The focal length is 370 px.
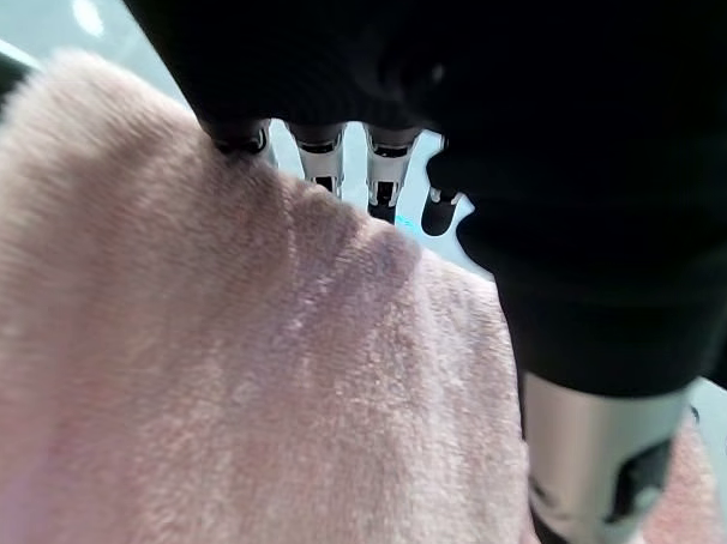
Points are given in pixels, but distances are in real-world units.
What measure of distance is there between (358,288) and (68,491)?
0.100 meters

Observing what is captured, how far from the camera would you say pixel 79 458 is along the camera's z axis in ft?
0.312

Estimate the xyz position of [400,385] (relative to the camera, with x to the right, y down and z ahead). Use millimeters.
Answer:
(14, 42, 135)

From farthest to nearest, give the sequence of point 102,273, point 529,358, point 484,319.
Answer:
point 484,319
point 102,273
point 529,358

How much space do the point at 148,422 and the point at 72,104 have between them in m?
0.094

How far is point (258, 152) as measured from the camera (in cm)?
13.3

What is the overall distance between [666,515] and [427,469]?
0.387 feet

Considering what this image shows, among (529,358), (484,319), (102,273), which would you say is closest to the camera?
(529,358)

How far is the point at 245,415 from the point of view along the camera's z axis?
11.4 centimetres

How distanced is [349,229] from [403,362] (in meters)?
0.055

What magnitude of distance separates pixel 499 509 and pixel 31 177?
0.182m

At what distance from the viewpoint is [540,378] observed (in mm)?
66

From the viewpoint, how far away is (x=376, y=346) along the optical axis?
0.447 ft

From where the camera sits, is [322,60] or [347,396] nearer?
[322,60]

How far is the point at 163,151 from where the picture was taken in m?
0.123

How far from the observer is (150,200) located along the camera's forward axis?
0.385 feet

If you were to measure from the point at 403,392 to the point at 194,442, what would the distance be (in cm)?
7.0

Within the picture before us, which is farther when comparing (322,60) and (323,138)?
(323,138)

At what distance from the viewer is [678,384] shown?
5.9cm

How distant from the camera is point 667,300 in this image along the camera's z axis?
0.051 meters

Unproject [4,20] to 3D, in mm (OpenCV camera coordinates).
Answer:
(-117, -82, 124)

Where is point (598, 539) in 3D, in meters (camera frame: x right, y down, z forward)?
(0.045, 0.052, 0.069)
